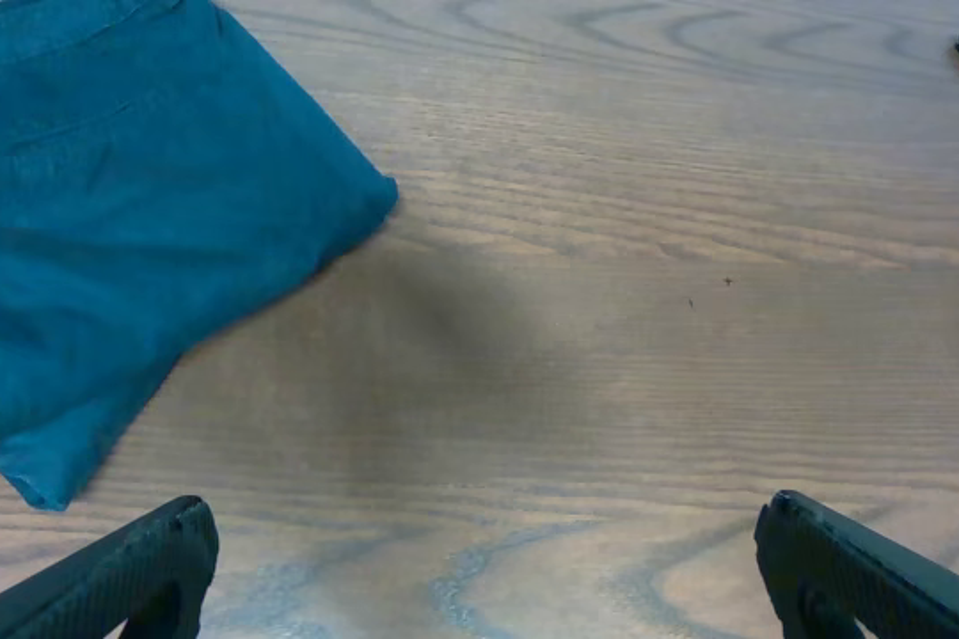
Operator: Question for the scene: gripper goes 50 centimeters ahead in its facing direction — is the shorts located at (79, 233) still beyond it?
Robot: No
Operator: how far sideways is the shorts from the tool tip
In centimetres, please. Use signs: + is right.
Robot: -21.5
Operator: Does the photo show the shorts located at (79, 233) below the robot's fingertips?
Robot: No
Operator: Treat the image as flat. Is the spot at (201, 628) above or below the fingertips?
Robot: Below
